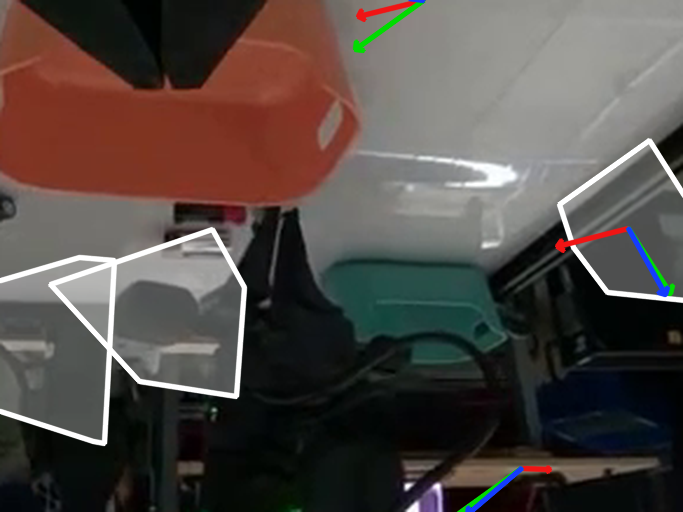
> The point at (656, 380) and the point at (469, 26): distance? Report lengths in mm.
3341 millimeters
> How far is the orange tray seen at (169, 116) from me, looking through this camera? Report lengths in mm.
363 millimeters
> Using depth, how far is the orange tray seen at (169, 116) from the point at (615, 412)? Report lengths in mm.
3234 millimeters
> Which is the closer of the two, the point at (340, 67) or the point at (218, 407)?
the point at (340, 67)
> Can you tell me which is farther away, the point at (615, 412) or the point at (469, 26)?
the point at (615, 412)
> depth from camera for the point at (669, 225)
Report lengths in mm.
2558 millimeters
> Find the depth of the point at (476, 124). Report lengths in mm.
438 millimeters
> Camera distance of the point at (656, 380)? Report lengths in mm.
3396 millimeters
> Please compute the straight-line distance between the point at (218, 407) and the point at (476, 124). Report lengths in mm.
212 millimeters
